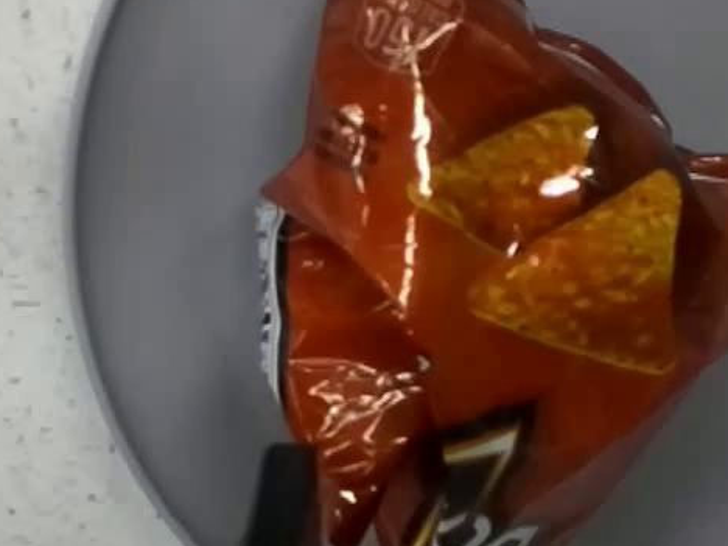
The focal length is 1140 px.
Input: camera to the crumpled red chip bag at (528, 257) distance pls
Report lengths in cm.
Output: Close to 21.1 cm.
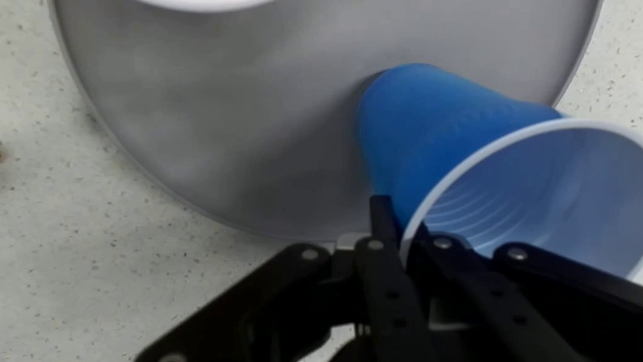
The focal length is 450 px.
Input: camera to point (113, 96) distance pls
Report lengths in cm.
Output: Close to 21.7 cm.
